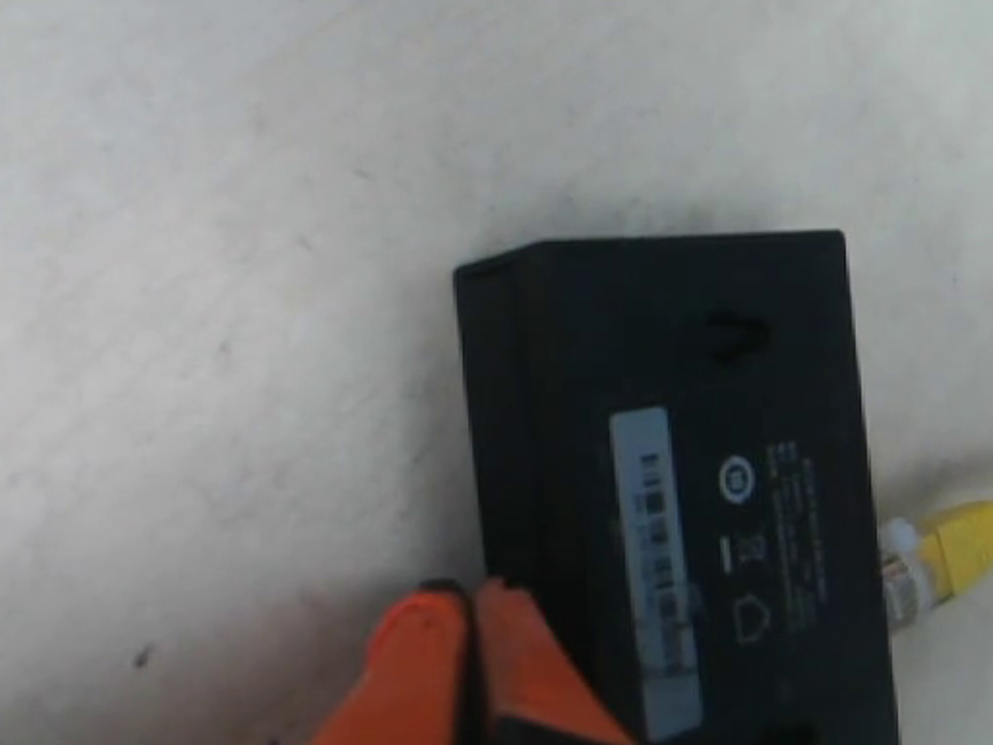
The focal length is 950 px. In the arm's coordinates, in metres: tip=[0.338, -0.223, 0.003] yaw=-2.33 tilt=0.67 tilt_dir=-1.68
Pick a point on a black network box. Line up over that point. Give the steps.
Black network box: pixel (684, 535)
Spot straight below the gripper: (427, 631)
Gap right in the image ≈ 0.022 m
Gap up in the image ≈ 0.014 m
Image right, in the arm's axes = (cos(yaw), sin(yaw)) = (cos(-2.33), sin(-2.33)) = (-0.688, -0.725)
Image up, in the arm's axes = (-sin(yaw), cos(yaw)) = (0.725, -0.688)
Move = gap right · image right + gap up · image up = 0.022 · (-0.688, -0.725) + 0.014 · (0.725, -0.688) = (-0.005, -0.026) m
Target = tip + move = (0.338, -0.223) + (-0.005, -0.026) = (0.333, -0.249) m
Length of the move = √((-0.005)² + (-0.026)²) = 0.026 m
Already lined up (within 0.02 m)? 0.026 ≥ 0.02, so no
